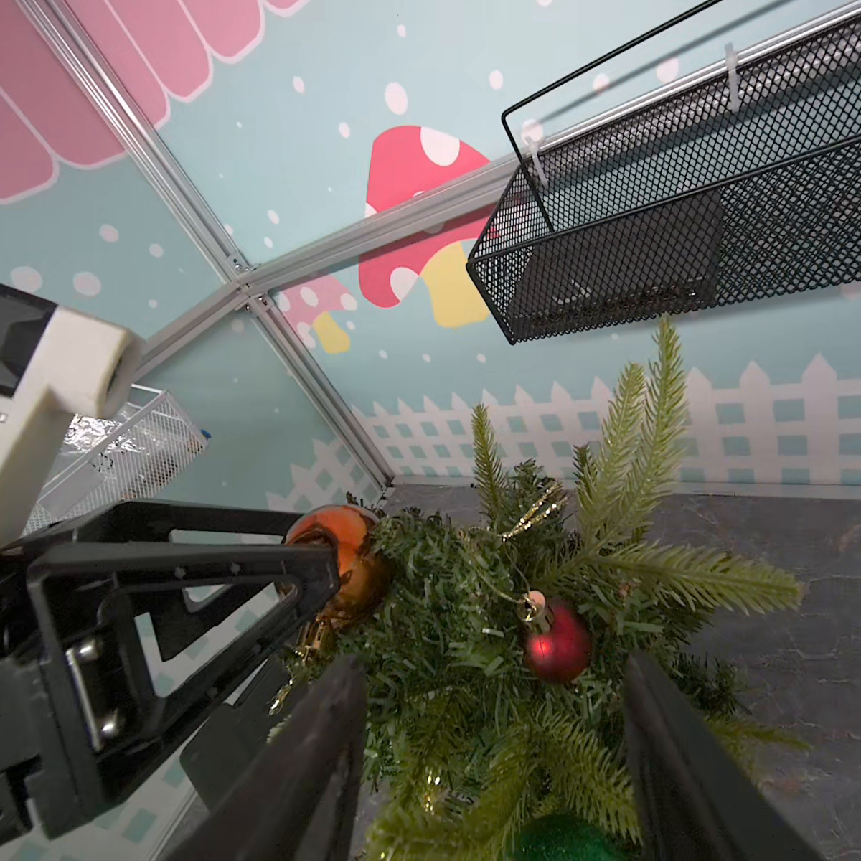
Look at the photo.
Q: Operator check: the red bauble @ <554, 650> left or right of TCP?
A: Right.
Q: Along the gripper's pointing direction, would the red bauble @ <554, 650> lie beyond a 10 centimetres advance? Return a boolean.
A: False
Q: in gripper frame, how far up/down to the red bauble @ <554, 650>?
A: Down by 6.1 centimetres.
